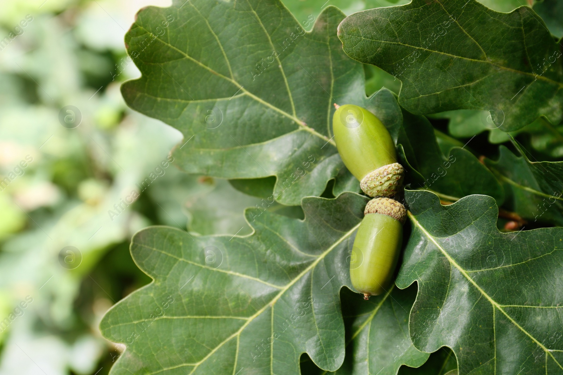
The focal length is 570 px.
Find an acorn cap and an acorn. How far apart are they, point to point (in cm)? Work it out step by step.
Acorn cap: pixel (383, 181), depth ≈ 16.9 cm
Acorn: pixel (377, 247), depth ≈ 16.2 cm
Offset in the image plane ≈ 1.9 cm
Depth offset = 16.9 - 16.2 = 0.7 cm
Straight-line distance = sqrt(offset in the image plane^2 + depth offset^2) = sqrt(1.9^2 + 0.7^2) = 2.0 cm
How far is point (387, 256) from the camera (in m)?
0.162
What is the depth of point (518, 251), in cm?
16.0
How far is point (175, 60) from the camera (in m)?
0.184
